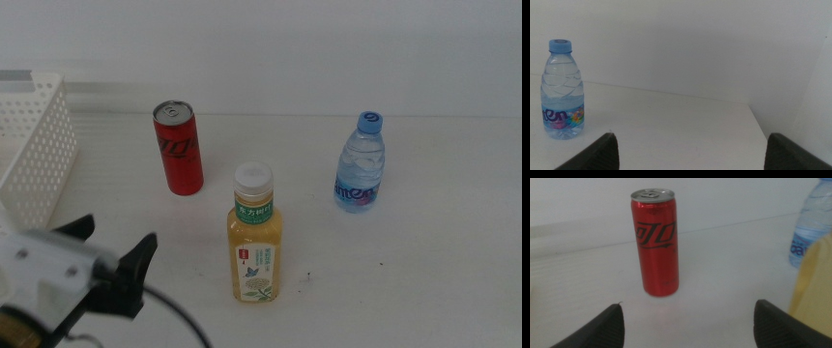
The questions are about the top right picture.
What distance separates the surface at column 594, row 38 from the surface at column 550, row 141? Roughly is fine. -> About 29 centimetres.
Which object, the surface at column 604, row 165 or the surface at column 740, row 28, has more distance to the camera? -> That's the surface at column 740, row 28.
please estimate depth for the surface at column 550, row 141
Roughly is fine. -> The camera is 40 centimetres from the surface at column 550, row 141.
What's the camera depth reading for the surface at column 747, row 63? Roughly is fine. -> 63 centimetres, roughly.
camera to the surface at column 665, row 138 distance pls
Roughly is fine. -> It's 47 centimetres away.
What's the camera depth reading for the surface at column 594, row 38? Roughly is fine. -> Depth: 60 centimetres.
